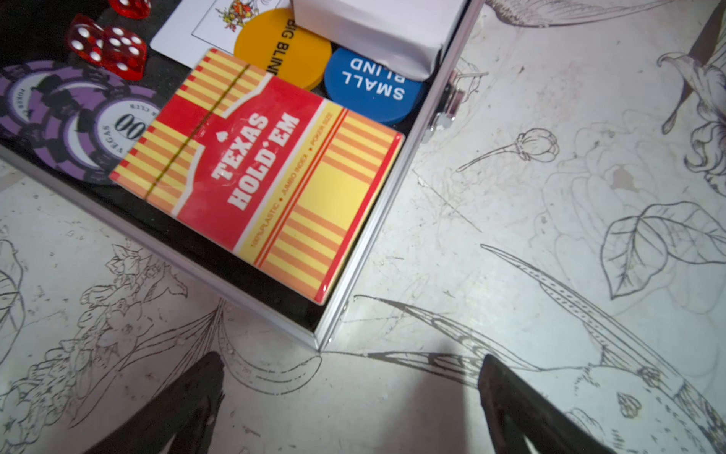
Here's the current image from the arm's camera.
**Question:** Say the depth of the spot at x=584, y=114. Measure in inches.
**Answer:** ~5.5 in

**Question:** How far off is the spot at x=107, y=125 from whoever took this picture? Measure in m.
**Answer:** ~0.107 m

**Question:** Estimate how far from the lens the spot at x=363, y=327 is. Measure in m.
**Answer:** ~0.112 m

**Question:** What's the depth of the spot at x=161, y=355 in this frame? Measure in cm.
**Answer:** ~10.7 cm

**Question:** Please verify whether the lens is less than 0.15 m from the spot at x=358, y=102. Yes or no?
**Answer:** Yes

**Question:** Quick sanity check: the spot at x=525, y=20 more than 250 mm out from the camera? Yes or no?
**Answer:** No

